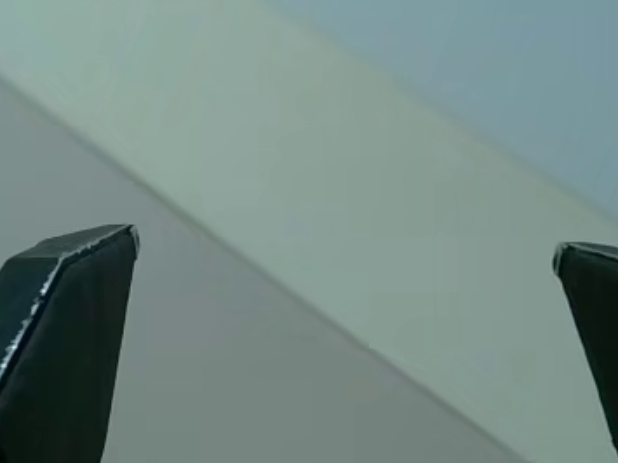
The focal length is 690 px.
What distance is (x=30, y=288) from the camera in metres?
0.070

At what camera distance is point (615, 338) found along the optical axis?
8.7 centimetres

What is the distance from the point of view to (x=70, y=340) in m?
0.073

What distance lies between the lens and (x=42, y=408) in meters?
0.066

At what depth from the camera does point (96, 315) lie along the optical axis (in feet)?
0.273

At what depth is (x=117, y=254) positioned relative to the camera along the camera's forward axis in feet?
0.310
